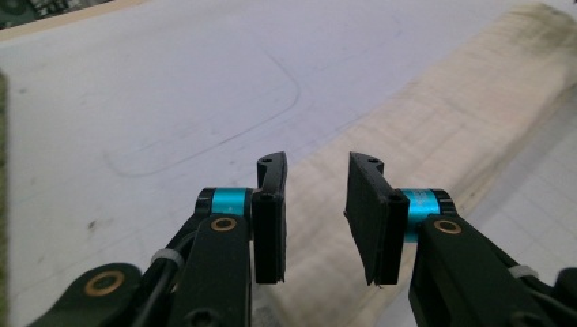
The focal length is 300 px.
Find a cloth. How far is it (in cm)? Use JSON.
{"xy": [451, 127], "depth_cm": 20.2}
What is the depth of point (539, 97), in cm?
21.4
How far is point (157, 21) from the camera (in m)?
0.293
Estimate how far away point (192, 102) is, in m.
0.221
